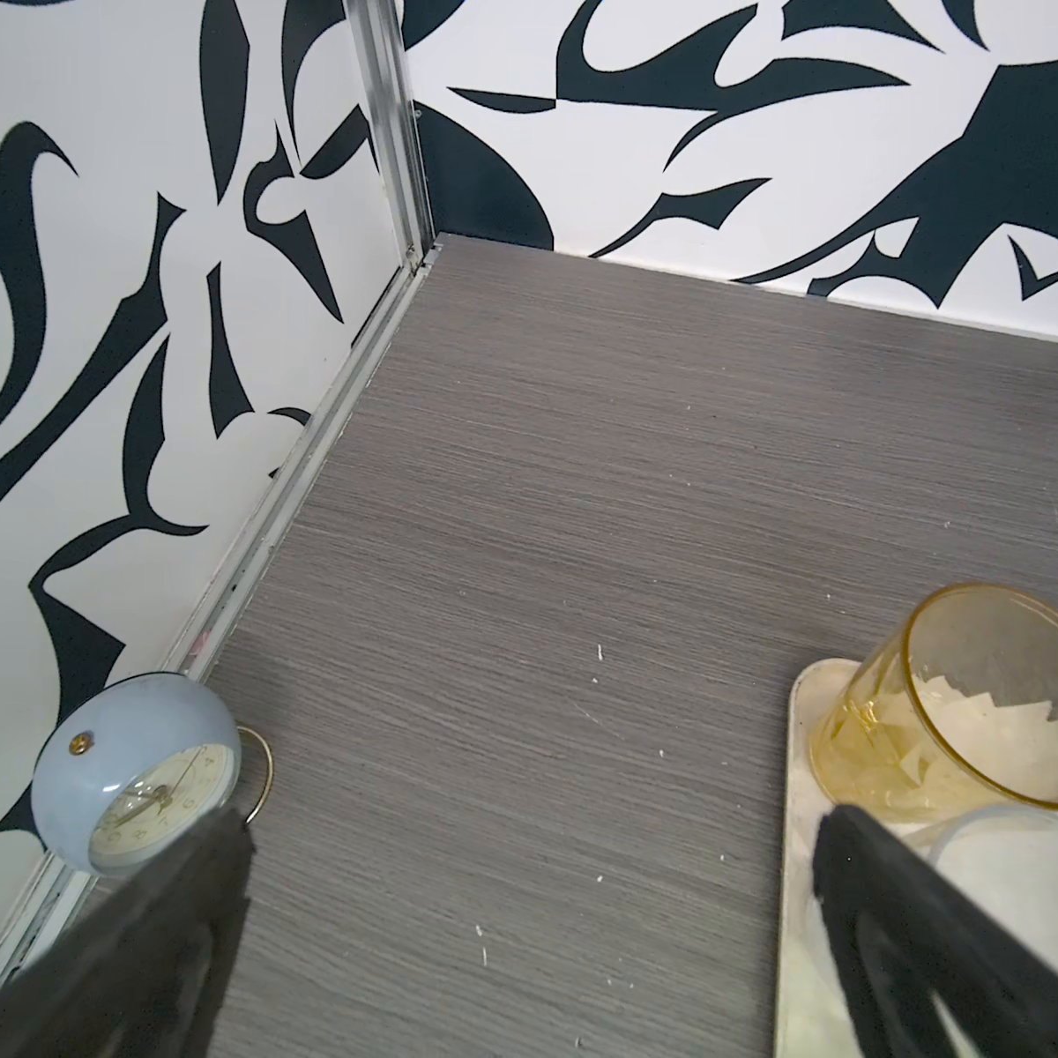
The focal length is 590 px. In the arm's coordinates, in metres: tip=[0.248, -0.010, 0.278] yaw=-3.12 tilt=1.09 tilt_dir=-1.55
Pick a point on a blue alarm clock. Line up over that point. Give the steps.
Blue alarm clock: pixel (136, 778)
Where the gripper would land: (521, 926)
Error right in the picture ≈ -0.177 m
Error up in the picture ≈ 0.051 m
Picture right, in the arm's axes = (cos(yaw), sin(yaw)) = (cos(-3.12), sin(-3.12)) = (-1.000, -0.022)
Picture up, in the arm's axes = (-sin(yaw), cos(yaw)) = (0.022, -1.000)
Move = error right * picture right + error up * picture up = -0.177 * (-1.000, -0.022) + 0.051 * (0.022, -1.000) = (0.178, -0.047) m
Goal = tip + move = (0.248, -0.010) + (0.178, -0.047) = (0.426, -0.057) m
Length of the move = sqrt(0.178^2 + (-0.047)^2) = 0.184 m
Already lined up (within 0.02 m)? 0.184 >= 0.02, so no
